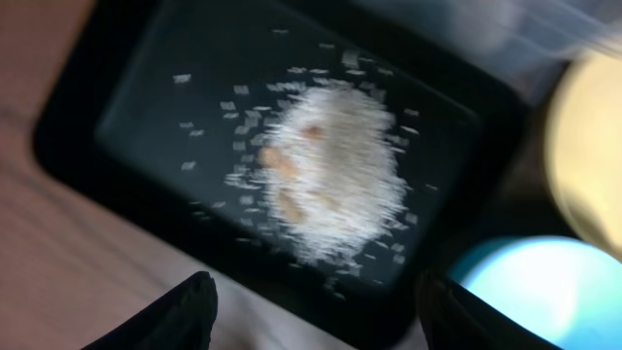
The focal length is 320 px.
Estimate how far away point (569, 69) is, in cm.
21.3
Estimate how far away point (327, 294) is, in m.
0.232
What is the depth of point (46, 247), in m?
0.241
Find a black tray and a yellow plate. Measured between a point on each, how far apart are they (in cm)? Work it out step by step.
Black tray: pixel (113, 144), depth ~ 23.2 cm
Yellow plate: pixel (584, 124), depth ~ 21.9 cm
Difference in the image plane ~ 33.9 cm
Depth difference = 23.2 - 21.9 = 1.3 cm
Total distance = sqrt(difference in the image plane**2 + depth difference**2) = sqrt(33.9**2 + 1.3**2) = 33.9 cm
